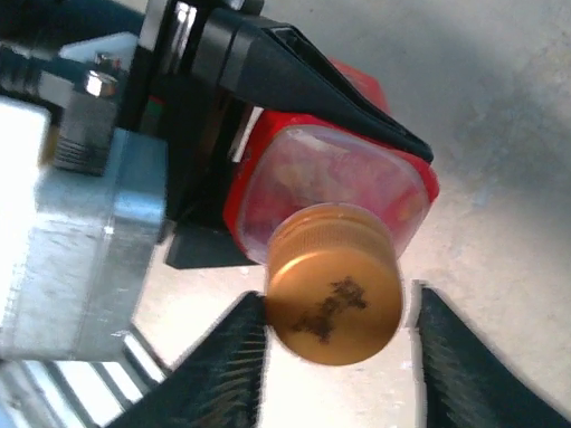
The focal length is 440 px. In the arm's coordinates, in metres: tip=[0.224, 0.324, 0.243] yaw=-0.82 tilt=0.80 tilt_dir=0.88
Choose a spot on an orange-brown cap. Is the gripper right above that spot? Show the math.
Orange-brown cap: pixel (334, 285)
Where the gripper would land: (341, 313)
Error right in the image ≈ 0.000 m
Error up in the image ≈ 0.006 m
Image right, in the arm's axes = (cos(yaw), sin(yaw)) = (cos(-0.82), sin(-0.82)) = (0.682, -0.731)
Image up, in the arm's axes = (-sin(yaw), cos(yaw)) = (0.731, 0.682)
Move = error right · image right + error up · image up = 0.000 · (0.682, -0.731) + 0.006 · (0.731, 0.682) = (0.004, 0.004) m
New position = tip + move = (0.224, 0.324) + (0.004, 0.004) = (0.228, 0.328) m
Distance to move = √(0.004² + 0.004²) = 0.006 m
Lined up (within 0.02 m)? 0.006 < 0.02, so yes
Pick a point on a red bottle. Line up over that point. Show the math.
Red bottle: pixel (335, 167)
Where the gripper would land: (341, 313)
Error right in the image ≈ -0.003 m
Error up in the image ≈ 0.039 m
Image right, in the arm's axes = (cos(yaw), sin(yaw)) = (cos(-0.82), sin(-0.82)) = (0.682, -0.731)
Image up, in the arm's axes = (-sin(yaw), cos(yaw)) = (0.731, 0.682)
Move = error right · image right + error up · image up = -0.003 · (0.682, -0.731) + 0.039 · (0.731, 0.682) = (0.026, 0.029) m
New position = tip + move = (0.224, 0.324) + (0.026, 0.029) = (0.250, 0.353) m
Distance to move = √(0.026² + 0.029²) = 0.039 m
Already lined up (within 0.02 m)? 0.039 ≥ 0.02, so no
